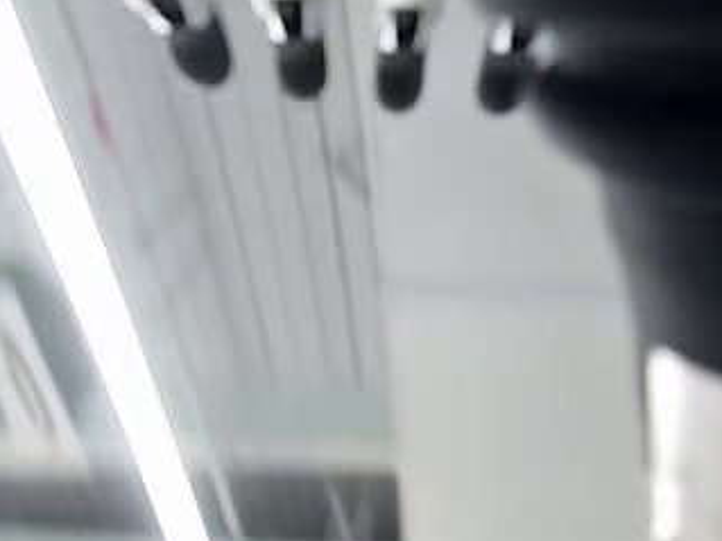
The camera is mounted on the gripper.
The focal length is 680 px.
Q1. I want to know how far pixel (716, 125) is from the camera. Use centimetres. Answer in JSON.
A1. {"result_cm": 5.6}

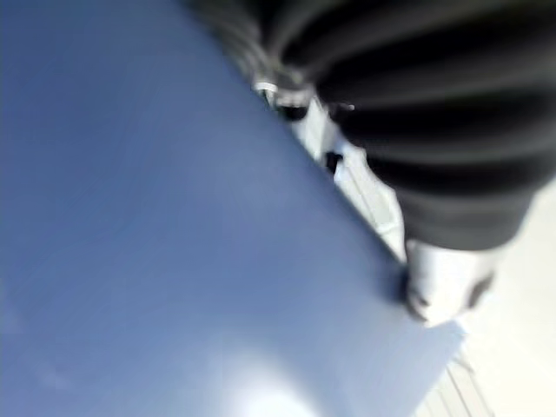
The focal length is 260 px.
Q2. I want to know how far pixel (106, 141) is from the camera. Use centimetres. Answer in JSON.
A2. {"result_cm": 6.2}

